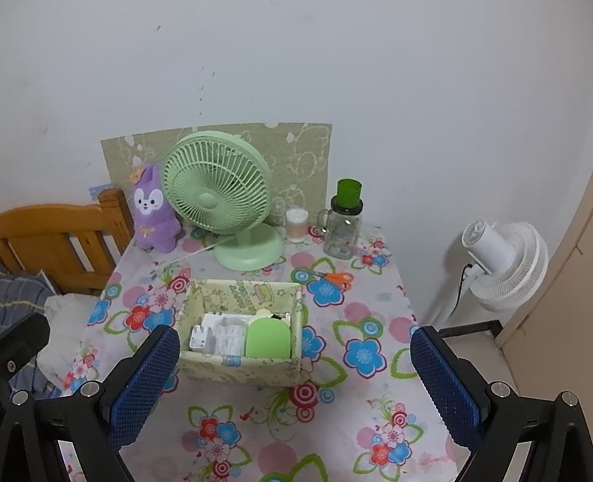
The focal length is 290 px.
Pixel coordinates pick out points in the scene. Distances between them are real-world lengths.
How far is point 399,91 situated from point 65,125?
0.871 meters

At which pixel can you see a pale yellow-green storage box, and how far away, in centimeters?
[241, 369], 38.5 centimeters

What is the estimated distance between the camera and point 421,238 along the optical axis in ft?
2.778

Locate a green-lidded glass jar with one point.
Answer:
(345, 220)

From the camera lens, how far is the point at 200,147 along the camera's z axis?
43.0 cm

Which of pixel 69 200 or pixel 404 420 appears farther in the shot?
pixel 69 200

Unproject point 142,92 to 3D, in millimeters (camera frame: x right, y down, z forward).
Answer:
(-359, -350, 533)

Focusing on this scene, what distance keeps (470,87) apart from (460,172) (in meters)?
0.247

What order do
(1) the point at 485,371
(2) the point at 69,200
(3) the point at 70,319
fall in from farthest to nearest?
(1) the point at 485,371
(2) the point at 69,200
(3) the point at 70,319

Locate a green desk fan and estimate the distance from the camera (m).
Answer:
[223,199], 0.478 m

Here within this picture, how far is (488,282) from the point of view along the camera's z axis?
0.693 m

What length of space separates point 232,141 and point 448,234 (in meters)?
0.734

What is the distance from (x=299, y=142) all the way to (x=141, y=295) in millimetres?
514

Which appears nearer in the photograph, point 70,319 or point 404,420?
point 404,420

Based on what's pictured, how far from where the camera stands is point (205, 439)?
0.349 meters

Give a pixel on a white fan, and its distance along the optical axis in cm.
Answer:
(505, 264), 64.8 cm

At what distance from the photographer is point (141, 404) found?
73mm

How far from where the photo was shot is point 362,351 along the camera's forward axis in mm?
486

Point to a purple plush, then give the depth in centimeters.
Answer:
[155,215], 63.6 centimeters

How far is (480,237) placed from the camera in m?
0.648

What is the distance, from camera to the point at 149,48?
0.469m

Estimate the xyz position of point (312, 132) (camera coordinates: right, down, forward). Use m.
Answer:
(0.036, -0.253, 0.635)

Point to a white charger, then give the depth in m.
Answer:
(200, 337), 0.434 m
